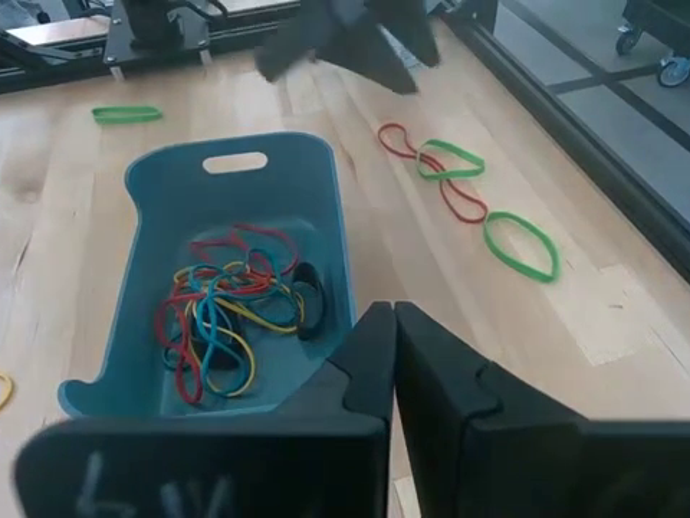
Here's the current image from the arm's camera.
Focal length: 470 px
[request] Quick sanity check: the spot at (282,182) more than 700 mm out from the camera?
(a) No
(b) Yes
[reply] a
[request] The spot at (506,205) or the spot at (71,338): which one is nearer the camera?
(a) the spot at (506,205)
(b) the spot at (71,338)
[reply] b
[request] Estimate the camera's range to the spot at (594,389).
(a) 718 mm
(b) 175 mm
(c) 448 mm
(d) 280 mm
[reply] d
